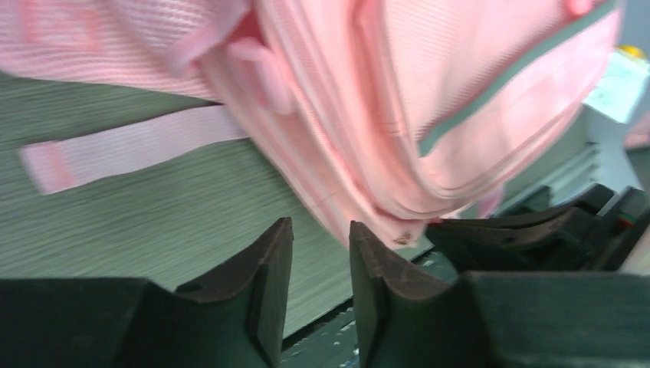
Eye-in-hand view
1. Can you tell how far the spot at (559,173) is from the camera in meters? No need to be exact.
0.56
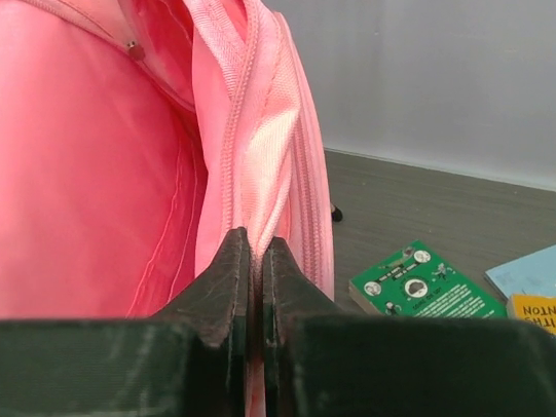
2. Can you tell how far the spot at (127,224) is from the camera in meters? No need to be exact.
0.28
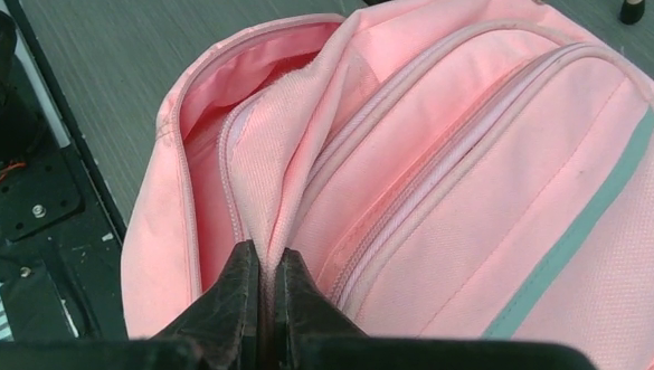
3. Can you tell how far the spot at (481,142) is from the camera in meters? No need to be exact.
0.19
